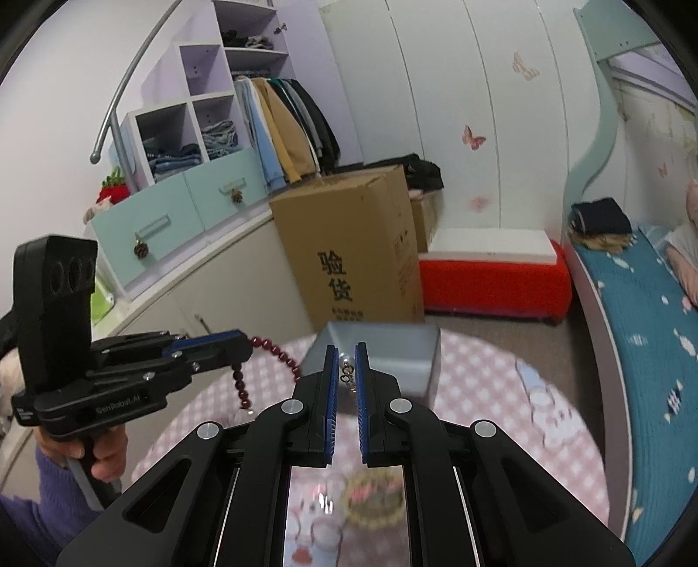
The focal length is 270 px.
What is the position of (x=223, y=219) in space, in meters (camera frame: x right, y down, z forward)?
(-0.466, -0.276, 0.947)

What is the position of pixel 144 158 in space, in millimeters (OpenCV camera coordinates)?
(-657, -435, 628)

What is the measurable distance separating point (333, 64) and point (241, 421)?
159.5 centimetres

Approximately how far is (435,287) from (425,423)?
1.288 metres

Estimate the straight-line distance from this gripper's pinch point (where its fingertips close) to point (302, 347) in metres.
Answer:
0.304

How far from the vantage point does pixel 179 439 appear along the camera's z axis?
296mm

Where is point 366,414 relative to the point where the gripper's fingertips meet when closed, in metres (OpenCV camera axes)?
(0.006, 0.002, -0.051)

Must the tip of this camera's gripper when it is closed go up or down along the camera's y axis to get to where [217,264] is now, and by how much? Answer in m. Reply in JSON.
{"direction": "up", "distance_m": 0.124}

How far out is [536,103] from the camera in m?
0.806

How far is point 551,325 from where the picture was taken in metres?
1.100

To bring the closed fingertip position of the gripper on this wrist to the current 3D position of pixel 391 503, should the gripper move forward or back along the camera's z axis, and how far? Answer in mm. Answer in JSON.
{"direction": "forward", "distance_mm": 62}

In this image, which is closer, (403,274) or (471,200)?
(403,274)

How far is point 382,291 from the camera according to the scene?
3.233ft

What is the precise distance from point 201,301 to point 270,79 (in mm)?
1097

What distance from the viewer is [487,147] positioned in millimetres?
1086

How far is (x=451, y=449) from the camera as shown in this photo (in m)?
0.064

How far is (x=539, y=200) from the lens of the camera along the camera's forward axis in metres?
1.093

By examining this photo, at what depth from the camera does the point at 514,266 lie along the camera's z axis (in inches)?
40.91

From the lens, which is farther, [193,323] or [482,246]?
[482,246]

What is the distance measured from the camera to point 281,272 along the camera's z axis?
1.110 m

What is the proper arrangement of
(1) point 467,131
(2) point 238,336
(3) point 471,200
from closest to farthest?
(2) point 238,336 → (1) point 467,131 → (3) point 471,200

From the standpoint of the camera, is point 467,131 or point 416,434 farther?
point 467,131

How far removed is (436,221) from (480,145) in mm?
510

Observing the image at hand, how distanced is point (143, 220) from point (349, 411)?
828 millimetres

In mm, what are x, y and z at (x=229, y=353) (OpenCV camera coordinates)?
(-71, 39, 154)

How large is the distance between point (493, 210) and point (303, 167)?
1010mm

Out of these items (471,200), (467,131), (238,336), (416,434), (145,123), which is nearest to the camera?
(416,434)
